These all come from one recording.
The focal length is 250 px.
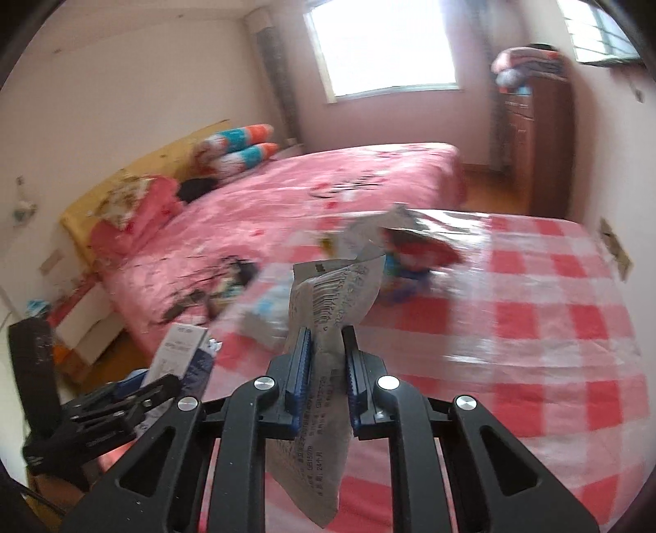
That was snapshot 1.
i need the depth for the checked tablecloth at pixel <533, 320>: 214 mm.
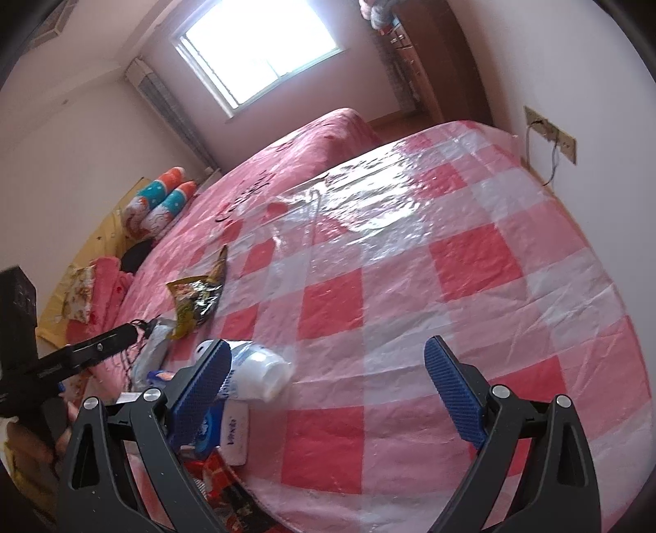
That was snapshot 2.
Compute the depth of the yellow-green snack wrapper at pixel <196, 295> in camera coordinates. 305 mm.
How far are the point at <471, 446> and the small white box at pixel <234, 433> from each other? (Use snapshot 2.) 150 mm.
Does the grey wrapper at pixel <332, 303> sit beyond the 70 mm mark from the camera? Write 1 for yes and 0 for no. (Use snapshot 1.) 1
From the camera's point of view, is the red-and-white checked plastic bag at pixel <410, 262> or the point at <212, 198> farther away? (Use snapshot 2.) The point at <212, 198>.
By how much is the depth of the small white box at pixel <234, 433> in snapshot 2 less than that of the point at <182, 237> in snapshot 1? 992 mm.
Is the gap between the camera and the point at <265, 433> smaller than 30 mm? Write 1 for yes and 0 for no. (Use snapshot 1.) 0
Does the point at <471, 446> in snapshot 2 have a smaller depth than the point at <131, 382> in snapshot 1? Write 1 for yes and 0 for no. 1
